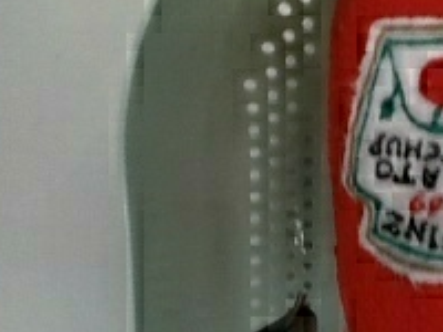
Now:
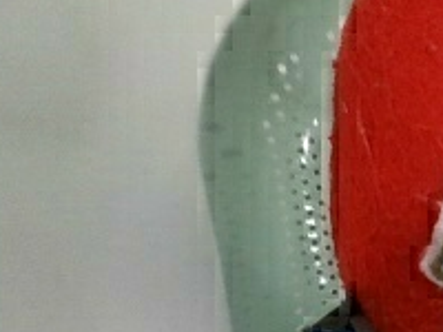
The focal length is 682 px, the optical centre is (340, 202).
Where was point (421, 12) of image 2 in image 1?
moved
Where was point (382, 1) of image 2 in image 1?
moved
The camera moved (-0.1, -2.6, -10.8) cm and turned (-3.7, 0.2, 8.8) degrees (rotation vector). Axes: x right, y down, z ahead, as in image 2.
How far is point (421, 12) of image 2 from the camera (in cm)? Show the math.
Same point in image 1: it moved, so can't triangulate
Depth ≈ 12.0 cm
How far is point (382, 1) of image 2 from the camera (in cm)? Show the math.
Same point in image 1: it moved, so can't triangulate
Depth ≈ 12.4 cm
